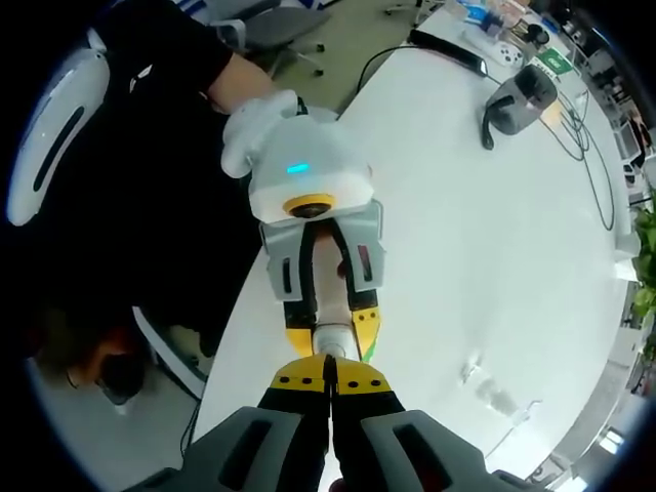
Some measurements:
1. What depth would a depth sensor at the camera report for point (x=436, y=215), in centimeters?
23.8 centimetres
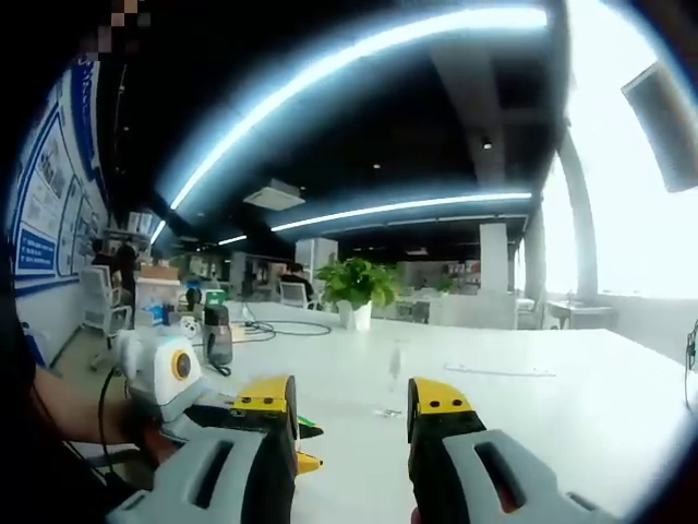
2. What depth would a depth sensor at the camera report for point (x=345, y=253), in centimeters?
539.1 centimetres
